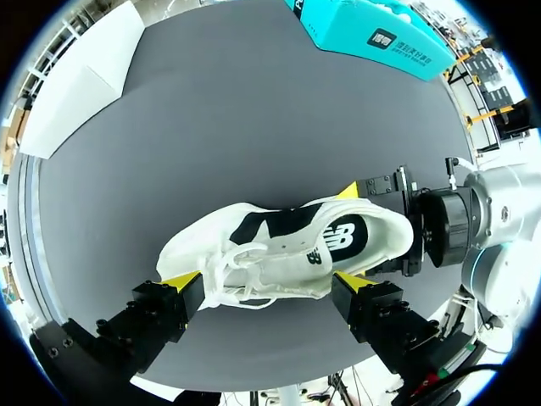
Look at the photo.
Q1. how far past the shoe at (x=287, y=244) is the point at (x=199, y=75), depth-wise
A1. Approx. 3.1 inches.

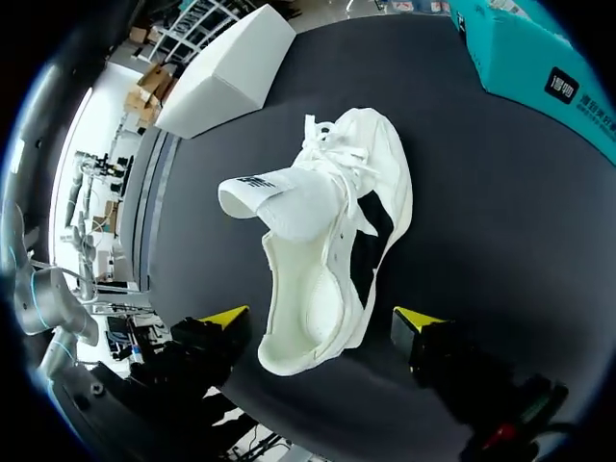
Q2. how far past the point at (x=354, y=189) is the point at (x=371, y=397), depth-wise
A2. Approx. 2.4 inches.

